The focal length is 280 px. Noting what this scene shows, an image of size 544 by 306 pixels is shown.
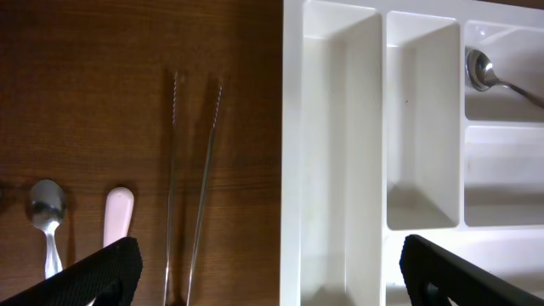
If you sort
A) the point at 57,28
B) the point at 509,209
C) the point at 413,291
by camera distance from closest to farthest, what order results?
the point at 413,291, the point at 57,28, the point at 509,209

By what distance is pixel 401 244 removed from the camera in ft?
0.968

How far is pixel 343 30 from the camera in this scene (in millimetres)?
268

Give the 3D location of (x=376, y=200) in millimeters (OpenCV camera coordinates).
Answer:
(93, 41, 247)

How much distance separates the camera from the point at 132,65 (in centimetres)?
24.9

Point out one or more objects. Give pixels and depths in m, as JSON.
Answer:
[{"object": "pink utensil", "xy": [119, 212], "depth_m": 0.240}, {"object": "small spoon", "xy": [47, 208], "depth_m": 0.230}]

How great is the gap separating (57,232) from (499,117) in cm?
47.2

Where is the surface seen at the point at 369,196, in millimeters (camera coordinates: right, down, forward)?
(89, 39, 255)

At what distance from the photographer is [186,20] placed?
25.9 centimetres

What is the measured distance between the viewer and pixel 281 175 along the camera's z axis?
0.222 meters

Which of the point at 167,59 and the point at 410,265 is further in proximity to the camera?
the point at 167,59

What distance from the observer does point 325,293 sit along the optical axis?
0.278 m

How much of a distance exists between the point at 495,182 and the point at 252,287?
11.87 inches

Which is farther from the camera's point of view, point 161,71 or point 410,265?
point 161,71

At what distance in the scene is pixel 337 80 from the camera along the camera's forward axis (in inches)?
11.18

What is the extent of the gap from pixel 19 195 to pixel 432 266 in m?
0.301

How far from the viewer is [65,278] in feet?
0.214

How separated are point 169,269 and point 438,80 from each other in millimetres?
319
